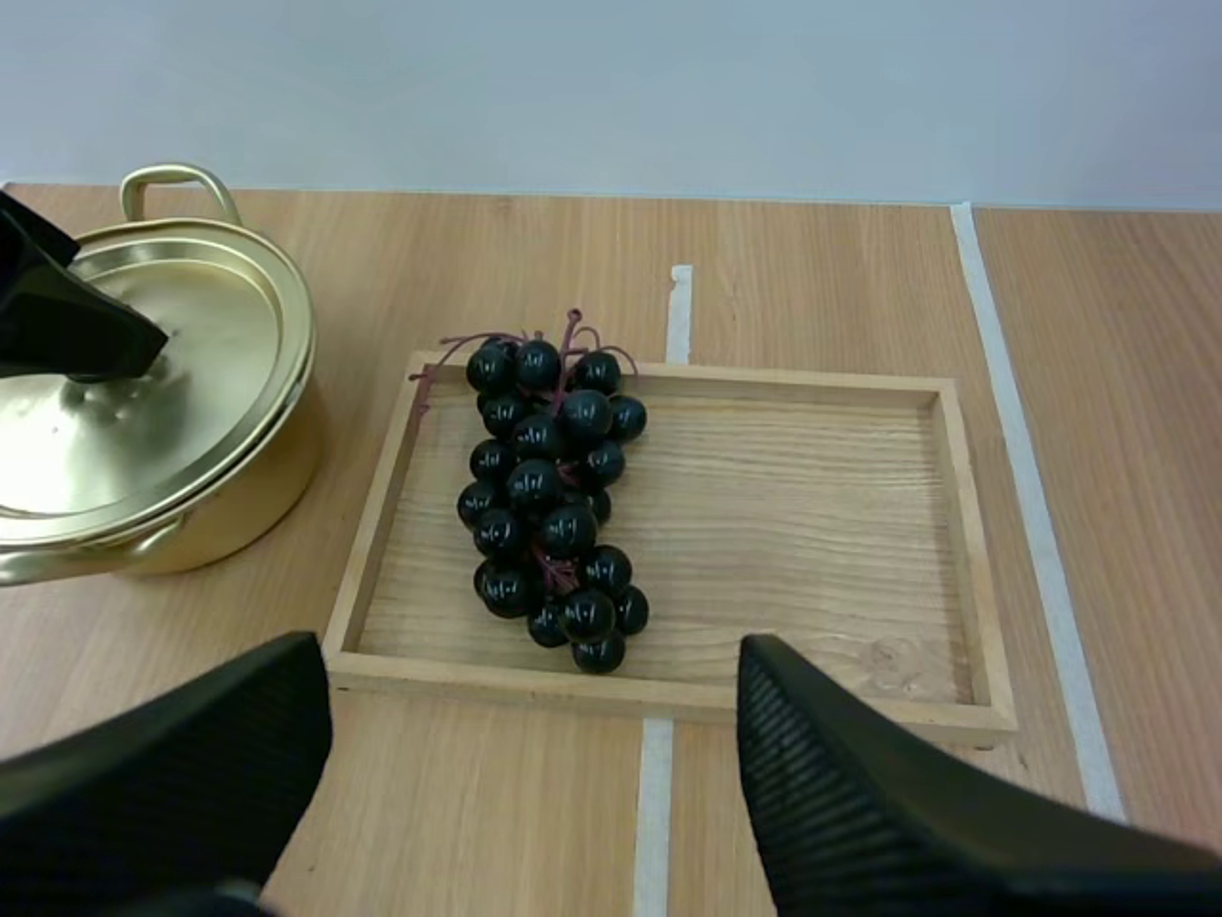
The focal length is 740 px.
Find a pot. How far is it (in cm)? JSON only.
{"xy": [163, 434], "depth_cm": 28.6}
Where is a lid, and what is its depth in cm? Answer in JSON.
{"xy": [100, 457], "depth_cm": 28.0}
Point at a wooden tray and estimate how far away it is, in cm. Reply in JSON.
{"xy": [799, 507], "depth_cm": 33.0}
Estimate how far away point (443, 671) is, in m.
0.282
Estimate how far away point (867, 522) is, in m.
0.325
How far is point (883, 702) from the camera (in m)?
0.272
